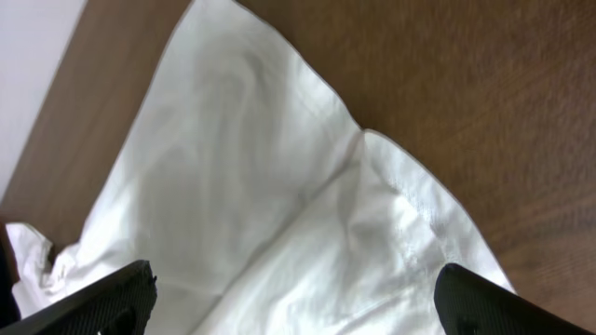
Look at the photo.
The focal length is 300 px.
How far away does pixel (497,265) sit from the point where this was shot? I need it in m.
about 0.146 m

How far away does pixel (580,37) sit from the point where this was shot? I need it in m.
about 0.127 m

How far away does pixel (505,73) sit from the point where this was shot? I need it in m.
about 0.141 m

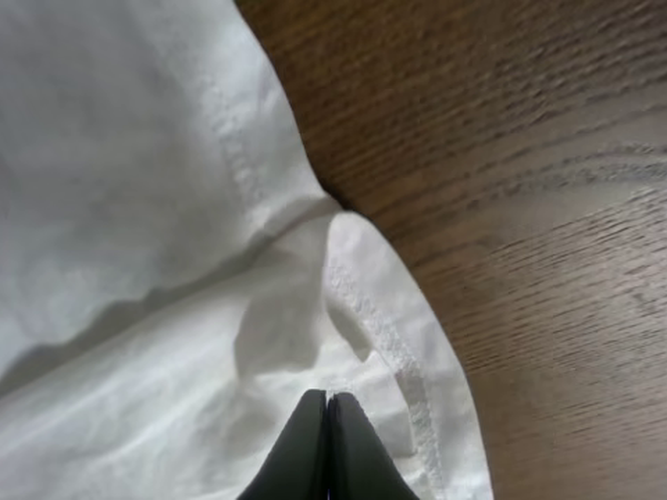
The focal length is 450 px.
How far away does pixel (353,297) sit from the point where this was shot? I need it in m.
about 0.127 m

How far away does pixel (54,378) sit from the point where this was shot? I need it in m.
about 0.147 m

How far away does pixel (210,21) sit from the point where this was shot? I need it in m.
about 0.098 m

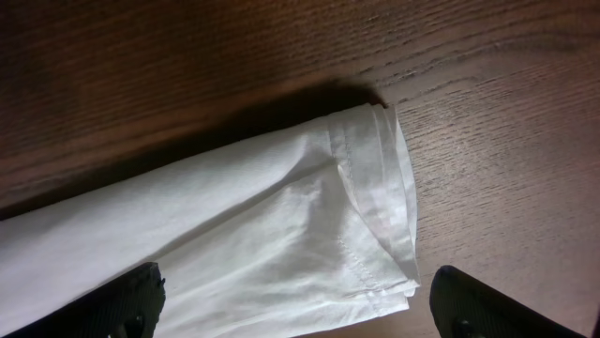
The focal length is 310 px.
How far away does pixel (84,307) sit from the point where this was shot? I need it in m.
about 0.064 m

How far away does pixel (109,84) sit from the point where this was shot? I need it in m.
about 0.123 m

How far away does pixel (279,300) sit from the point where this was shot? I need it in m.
about 0.162 m

